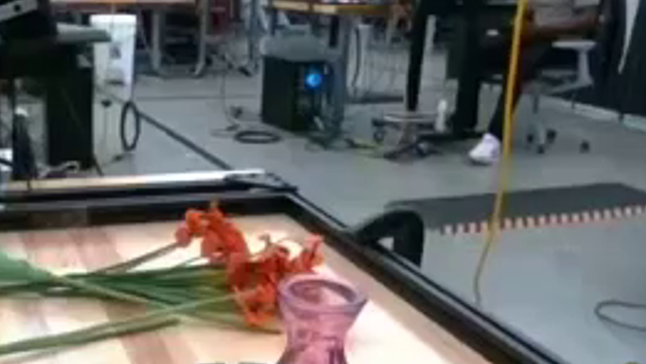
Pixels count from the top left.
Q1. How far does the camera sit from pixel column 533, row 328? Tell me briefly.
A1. In this image, the depth of pixel column 533, row 328 is roughly 9.4 feet.

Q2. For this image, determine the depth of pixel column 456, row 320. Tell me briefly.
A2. In camera coordinates, pixel column 456, row 320 has a depth of 1.9 feet.

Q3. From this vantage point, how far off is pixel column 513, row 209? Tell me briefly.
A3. From the lens, pixel column 513, row 209 is about 14.2 feet away.

